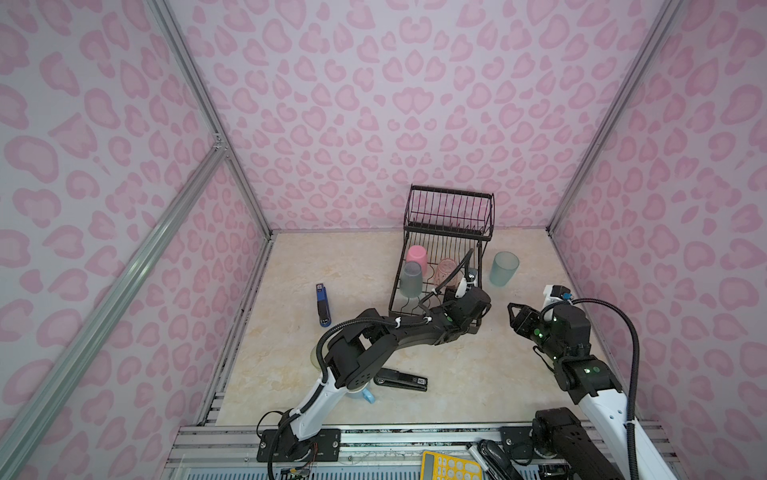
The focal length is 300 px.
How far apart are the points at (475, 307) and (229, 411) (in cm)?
71.3
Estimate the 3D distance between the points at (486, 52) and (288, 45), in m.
0.52
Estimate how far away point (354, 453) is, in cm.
73.8
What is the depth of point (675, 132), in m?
0.73
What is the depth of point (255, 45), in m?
0.77
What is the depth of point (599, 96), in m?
0.87
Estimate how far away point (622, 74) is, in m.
0.83
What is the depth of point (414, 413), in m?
0.80
